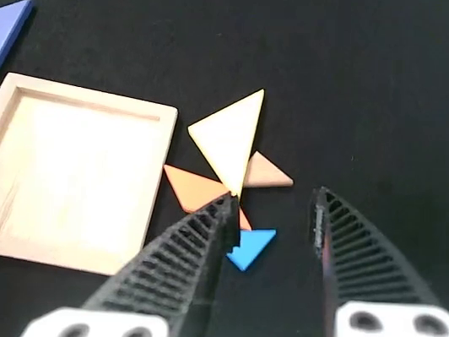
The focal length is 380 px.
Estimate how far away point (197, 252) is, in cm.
9.6
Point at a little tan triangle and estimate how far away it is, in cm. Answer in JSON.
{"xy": [265, 173], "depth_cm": 27.7}
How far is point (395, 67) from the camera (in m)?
0.332
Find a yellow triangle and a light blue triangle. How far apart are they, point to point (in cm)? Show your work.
Yellow triangle: at (227, 137), depth ≈ 28.1 cm
Light blue triangle: at (251, 247), depth ≈ 25.6 cm
Difference across the image ≈ 7.5 cm
Depth difference = 28.1 − 25.6 = 2.5 cm
Distance = √(difference across the image² + depth difference²) = √(7.5² + 2.5²) = 7.9 cm
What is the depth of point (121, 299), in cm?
8.1
